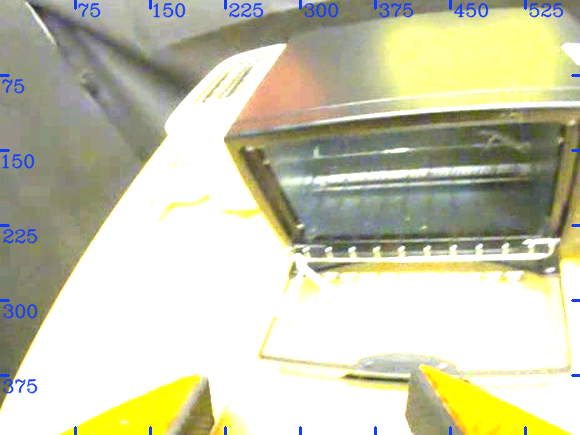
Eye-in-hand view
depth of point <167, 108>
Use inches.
32.7 inches

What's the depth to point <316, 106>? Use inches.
12.2 inches

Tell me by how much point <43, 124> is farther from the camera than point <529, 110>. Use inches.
21.2 inches

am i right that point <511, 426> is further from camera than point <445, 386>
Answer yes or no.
no

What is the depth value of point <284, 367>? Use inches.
14.4 inches

